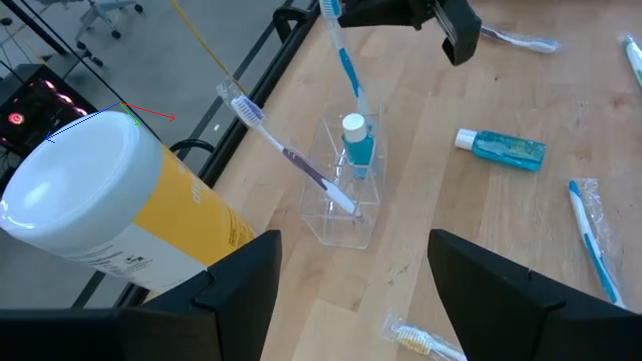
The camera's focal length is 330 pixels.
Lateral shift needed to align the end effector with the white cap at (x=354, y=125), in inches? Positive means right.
0.8
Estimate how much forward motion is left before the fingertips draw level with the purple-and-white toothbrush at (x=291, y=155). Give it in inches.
8.1
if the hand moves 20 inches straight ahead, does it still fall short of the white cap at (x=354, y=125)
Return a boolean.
False
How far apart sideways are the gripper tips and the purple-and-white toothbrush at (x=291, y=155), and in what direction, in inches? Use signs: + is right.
-1.6
